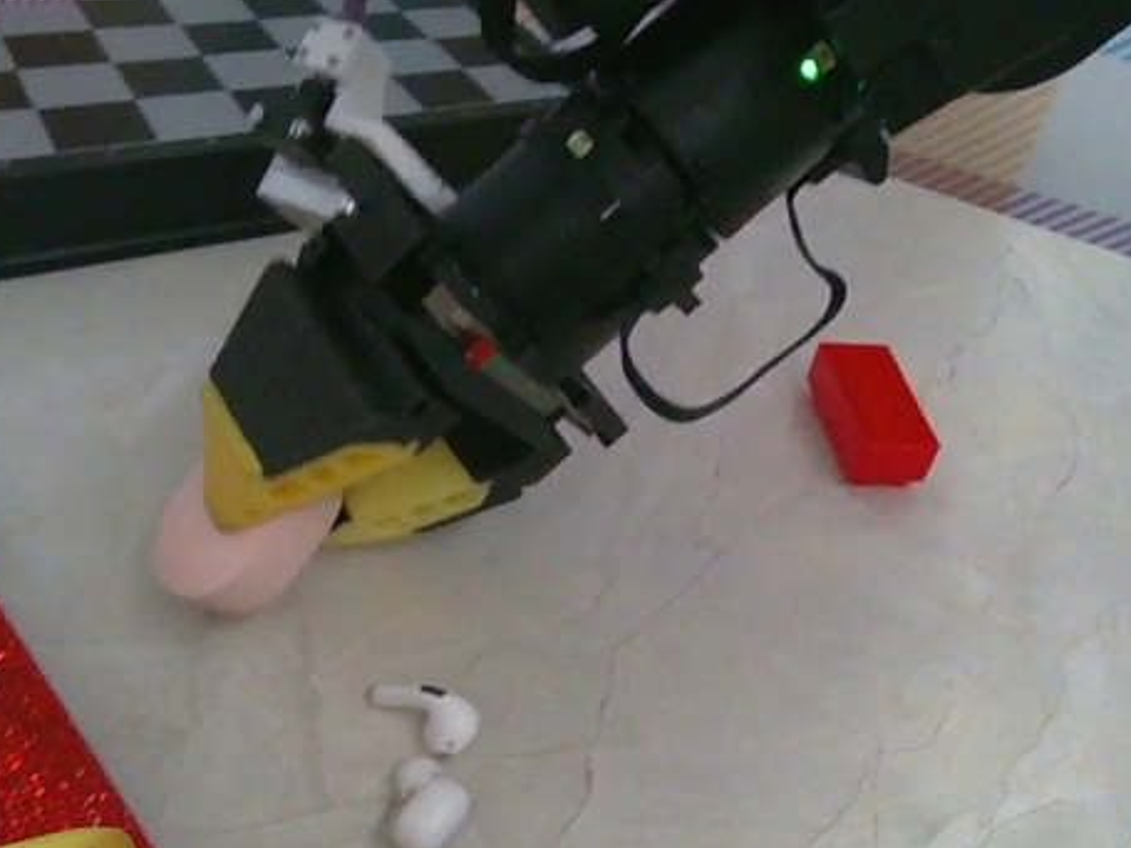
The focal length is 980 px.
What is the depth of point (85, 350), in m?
0.37
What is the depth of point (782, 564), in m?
0.34
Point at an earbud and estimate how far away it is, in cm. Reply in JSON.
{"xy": [450, 715], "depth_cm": 26.8}
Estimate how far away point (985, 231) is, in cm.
54.9
